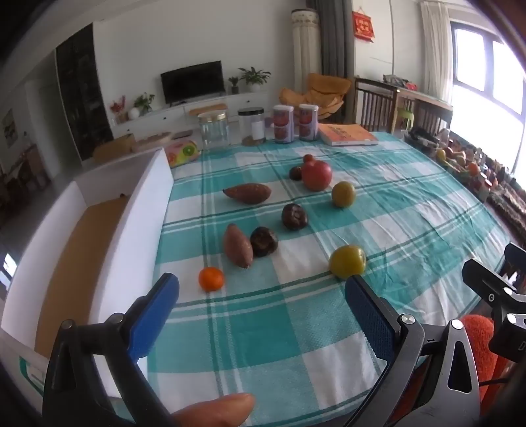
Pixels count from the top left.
Query: With fake shallow focus locked on the nearest part of the scene, which of the red pomegranate or the orange book would look softer?
[A] the orange book
[B] the red pomegranate
Result: A
Query: Suppose a robot must pull the orange book, not push it, so it ends up further off-centre in the image. Which side of the orange book should the gripper hold, right or left?
[A] right
[B] left
Result: A
Query: Which of the orange book or the red pomegranate could the wrist camera touch with a shorter straight move?
[A] the red pomegranate
[B] the orange book
Result: A
